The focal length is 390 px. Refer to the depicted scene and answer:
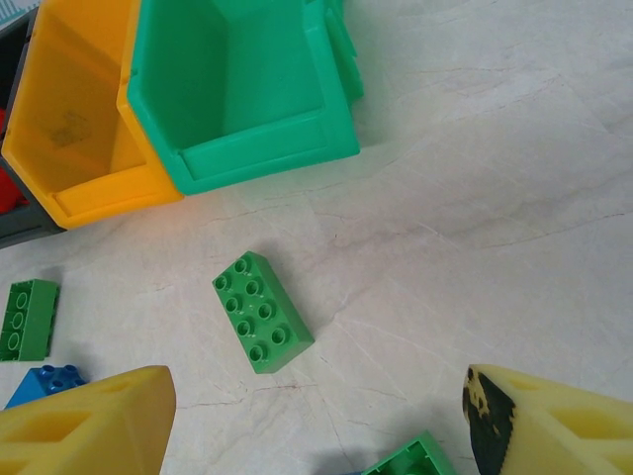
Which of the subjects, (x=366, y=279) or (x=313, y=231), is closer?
(x=366, y=279)

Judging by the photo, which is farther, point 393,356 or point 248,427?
point 248,427

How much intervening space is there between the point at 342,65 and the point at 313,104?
0.177 feet

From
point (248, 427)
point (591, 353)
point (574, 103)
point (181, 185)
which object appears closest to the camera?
point (591, 353)

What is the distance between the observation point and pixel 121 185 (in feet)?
0.86

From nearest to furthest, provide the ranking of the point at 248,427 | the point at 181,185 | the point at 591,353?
the point at 591,353, the point at 248,427, the point at 181,185

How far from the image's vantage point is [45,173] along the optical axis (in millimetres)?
284

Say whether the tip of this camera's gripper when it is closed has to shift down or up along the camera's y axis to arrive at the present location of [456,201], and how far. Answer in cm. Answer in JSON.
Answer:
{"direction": "up", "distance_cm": 5.5}

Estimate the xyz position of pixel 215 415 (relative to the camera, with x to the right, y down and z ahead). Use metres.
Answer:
(-0.058, 0.106, 0.233)

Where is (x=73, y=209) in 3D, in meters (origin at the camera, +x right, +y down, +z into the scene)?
(-0.177, -0.022, 0.287)

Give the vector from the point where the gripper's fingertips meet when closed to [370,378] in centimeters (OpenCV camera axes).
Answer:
(2.9, 3.7, 10.7)

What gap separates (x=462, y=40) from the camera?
23.0 cm

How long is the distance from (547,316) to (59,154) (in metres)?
0.34

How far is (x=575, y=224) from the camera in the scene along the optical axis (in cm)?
17.9

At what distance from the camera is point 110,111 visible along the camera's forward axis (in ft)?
1.14

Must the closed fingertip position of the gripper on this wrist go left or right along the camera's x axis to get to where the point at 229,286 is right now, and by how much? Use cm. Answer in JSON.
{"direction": "left", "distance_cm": 5.0}

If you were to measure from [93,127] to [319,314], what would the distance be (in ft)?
0.85

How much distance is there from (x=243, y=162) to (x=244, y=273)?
6.5 centimetres

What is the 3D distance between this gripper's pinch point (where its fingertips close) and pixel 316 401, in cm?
12.7

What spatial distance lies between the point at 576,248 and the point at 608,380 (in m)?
0.06

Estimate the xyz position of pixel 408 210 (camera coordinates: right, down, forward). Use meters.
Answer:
(0.054, -0.016, 0.216)

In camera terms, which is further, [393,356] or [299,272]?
[299,272]

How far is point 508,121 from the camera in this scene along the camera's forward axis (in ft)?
0.67

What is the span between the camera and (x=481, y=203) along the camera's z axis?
200mm

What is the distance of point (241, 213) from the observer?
0.874 feet

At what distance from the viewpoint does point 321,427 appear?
204mm

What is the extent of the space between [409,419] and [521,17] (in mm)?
226
